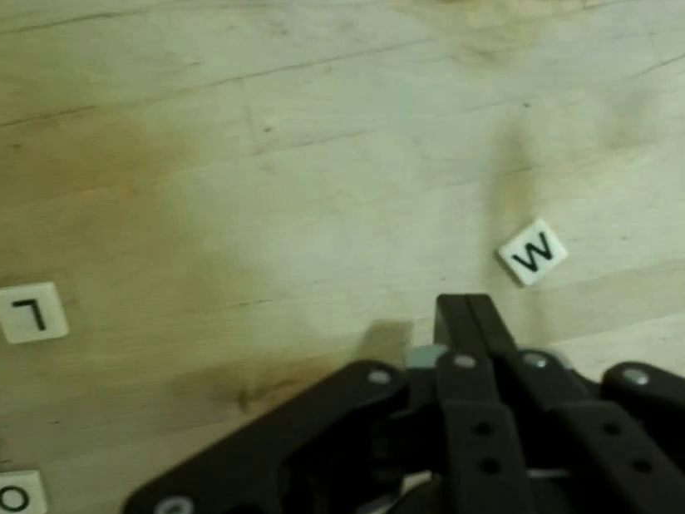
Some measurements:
> How far apart, point to point, are the pale wooden desk @ (296, 223) and the surface at (480, 47), in meters? Reply in plain English.
Straight line: 0.080 m.
> How far apart, point to point, are the surface at (492, 155) and the surface at (204, 281), in meters? Reply in plain English.
Straight line: 0.105 m.
> How far apart, point to point, are the surface at (10, 405) and the surface at (315, 410), in meters? Reply in plain English.
Straight line: 0.153 m.
> How far apart, point to point, are the surface at (676, 483) and the surface at (549, 36), in meters? Reply in plain English.
Straight line: 0.151 m.
> For this image, is the surface at (10, 405) less than 0.29 m away from the camera? Yes or no?
Yes
